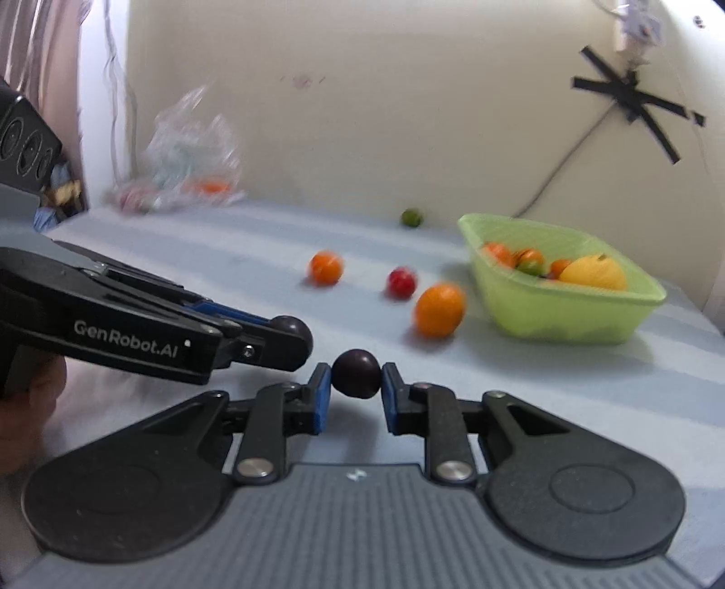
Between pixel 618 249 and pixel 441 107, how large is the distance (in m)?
0.33

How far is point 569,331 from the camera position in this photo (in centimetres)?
20.8

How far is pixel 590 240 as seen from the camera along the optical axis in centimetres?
30.6

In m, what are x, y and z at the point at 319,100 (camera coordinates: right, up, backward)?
(-0.054, 0.303, -0.478)

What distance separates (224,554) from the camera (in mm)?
33

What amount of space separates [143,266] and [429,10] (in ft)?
1.64

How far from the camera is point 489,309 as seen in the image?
251mm

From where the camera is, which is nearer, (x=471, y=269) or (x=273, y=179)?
(x=471, y=269)

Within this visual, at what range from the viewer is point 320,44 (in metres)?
0.43

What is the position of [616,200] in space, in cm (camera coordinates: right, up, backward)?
(37.0, 12.6, -35.6)

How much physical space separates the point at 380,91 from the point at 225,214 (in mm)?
301

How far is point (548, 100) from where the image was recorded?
34.4 cm

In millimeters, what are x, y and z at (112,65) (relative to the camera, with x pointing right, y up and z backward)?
(-610, 571, -542)

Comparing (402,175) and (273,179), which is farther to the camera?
(273,179)

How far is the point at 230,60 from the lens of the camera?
1.631 feet

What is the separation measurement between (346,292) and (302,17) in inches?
18.75

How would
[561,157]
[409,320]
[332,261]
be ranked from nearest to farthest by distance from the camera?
[409,320] → [332,261] → [561,157]

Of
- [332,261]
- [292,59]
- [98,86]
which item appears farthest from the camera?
[98,86]

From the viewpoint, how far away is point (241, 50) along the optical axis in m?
0.48

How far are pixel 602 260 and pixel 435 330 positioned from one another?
5.98 inches

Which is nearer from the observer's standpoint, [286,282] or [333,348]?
[333,348]

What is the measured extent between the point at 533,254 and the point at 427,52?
31.8 centimetres

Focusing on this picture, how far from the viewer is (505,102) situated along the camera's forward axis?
14.68 inches
